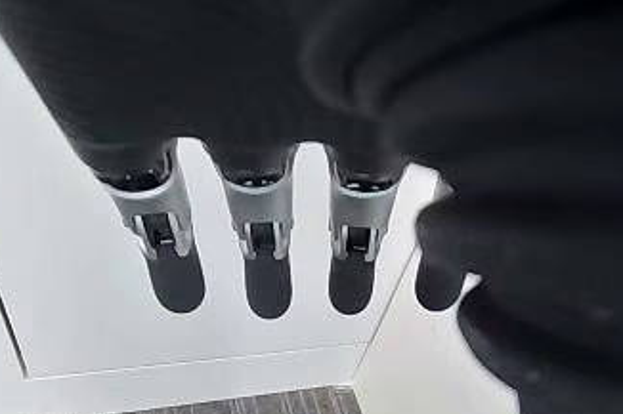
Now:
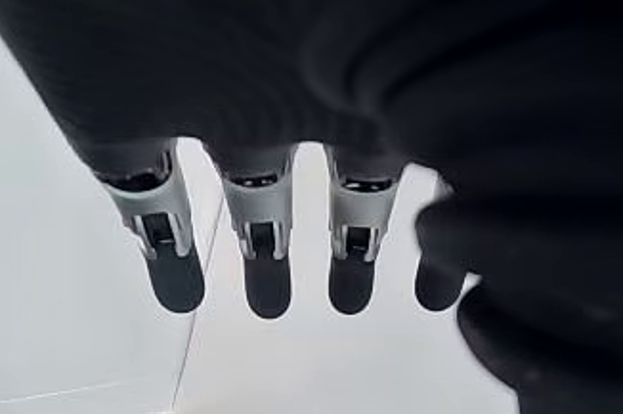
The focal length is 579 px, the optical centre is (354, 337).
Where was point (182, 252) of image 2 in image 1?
on the gripper
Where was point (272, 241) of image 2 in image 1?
on the gripper
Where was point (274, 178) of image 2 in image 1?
on the gripper
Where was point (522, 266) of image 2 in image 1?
on the gripper
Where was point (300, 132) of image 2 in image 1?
on the gripper
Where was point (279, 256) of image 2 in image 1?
on the gripper
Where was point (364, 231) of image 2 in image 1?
on the gripper
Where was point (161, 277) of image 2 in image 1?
on the gripper
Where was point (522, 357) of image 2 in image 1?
on the gripper
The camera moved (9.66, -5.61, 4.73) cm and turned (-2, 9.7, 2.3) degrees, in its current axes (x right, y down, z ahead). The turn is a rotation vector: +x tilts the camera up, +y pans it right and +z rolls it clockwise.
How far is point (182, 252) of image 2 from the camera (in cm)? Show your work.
In image 1: it moves with the camera, so can't triangulate
Depth ≈ 14.8 cm
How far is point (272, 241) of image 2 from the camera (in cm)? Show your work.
In image 1: it moves with the camera, so can't triangulate
Depth ≈ 16.6 cm
